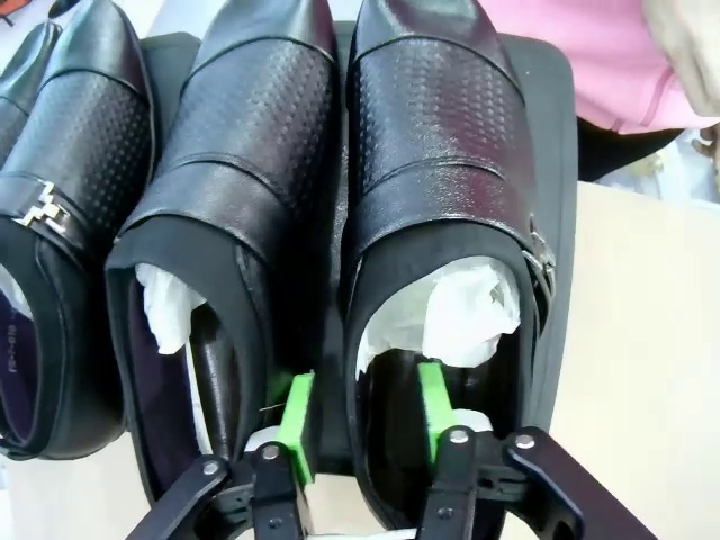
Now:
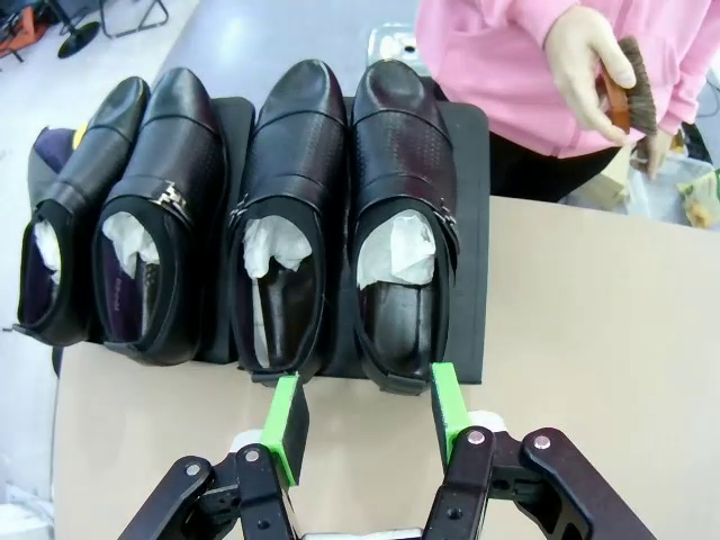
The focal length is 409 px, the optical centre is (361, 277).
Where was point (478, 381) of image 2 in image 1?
hidden
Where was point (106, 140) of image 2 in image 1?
[2, 120]
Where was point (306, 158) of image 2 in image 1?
[254, 124]
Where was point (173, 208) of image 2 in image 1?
[48, 229]
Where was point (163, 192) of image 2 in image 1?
[34, 204]
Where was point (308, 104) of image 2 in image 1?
[271, 25]
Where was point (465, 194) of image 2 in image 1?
[539, 182]
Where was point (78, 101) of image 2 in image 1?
hidden
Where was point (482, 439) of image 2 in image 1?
on the gripper
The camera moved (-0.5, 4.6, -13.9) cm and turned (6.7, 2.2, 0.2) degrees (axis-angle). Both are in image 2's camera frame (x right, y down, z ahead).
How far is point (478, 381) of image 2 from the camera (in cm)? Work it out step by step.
Same point in image 1: hidden, so can't triangulate
Estimated depth ≈ 33.8 cm
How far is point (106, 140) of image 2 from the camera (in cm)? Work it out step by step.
Same point in image 1: (2, 120)
Lens distortion: too large to triangulate
Estimated depth ≈ 31.8 cm
